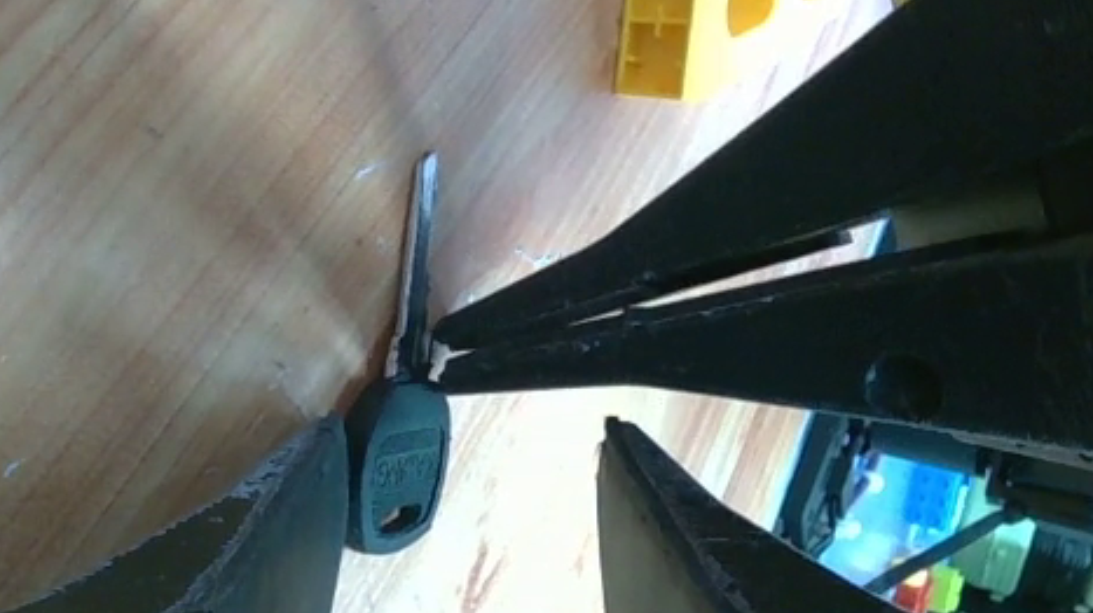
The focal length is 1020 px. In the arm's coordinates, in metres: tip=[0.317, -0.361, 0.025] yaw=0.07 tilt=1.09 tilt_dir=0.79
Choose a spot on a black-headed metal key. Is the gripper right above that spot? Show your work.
Black-headed metal key: pixel (396, 419)
Where the gripper would land: (390, 416)
Error right in the image ≈ 0.001 m
Error up in the image ≈ -0.001 m
Image right, in the arm's axes = (cos(yaw), sin(yaw)) = (cos(0.07), sin(0.07)) = (0.998, 0.070)
Image up, in the arm's axes = (-sin(yaw), cos(yaw)) = (-0.070, 0.998)
Move = error right × image right + error up × image up = 0.001 × (0.998, 0.070) + (-0.001) × (-0.070, 0.998) = (0.001, -0.001) m
New position = tip + move = (0.317, -0.361) + (0.001, -0.001) = (0.318, -0.362) m
Distance to move = √(0.001² + (-0.001)²) = 0.001 m
Lined up (within 0.02 m)? 0.001 < 0.02, so yes
